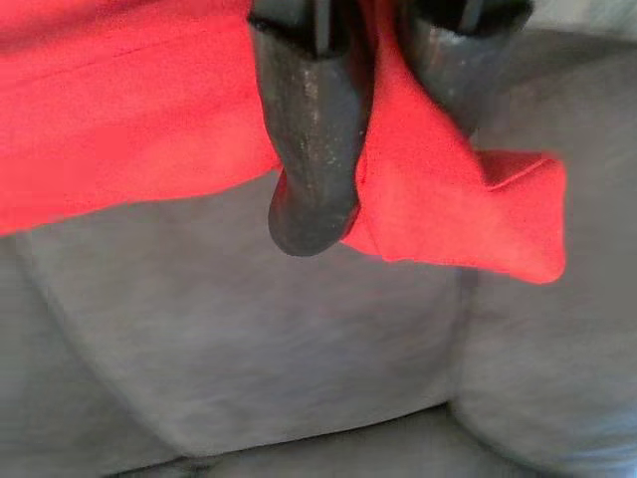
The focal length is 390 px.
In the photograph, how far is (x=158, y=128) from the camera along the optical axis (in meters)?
0.084

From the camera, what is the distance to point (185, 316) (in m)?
0.425

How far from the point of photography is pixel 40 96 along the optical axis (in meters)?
0.080

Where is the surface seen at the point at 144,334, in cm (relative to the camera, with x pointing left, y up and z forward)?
(20.0, -10.4, 44.2)

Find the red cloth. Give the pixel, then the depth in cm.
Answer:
(428,189), 5.8 cm

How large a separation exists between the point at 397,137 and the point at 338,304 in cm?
38.0

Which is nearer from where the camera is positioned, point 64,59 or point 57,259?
point 64,59

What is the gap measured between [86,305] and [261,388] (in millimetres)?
233

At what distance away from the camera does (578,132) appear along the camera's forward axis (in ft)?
0.883

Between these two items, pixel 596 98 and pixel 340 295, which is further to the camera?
pixel 340 295

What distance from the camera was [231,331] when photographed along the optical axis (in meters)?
0.438

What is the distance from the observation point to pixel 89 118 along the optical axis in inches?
3.16

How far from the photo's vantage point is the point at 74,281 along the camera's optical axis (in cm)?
41.5

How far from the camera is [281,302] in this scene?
41.9cm

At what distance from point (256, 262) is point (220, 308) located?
7.1 centimetres

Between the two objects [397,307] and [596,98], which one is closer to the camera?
[596,98]

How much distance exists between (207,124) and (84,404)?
0.599 meters

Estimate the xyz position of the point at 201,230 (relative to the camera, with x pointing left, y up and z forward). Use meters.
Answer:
(0.117, 0.011, 0.382)
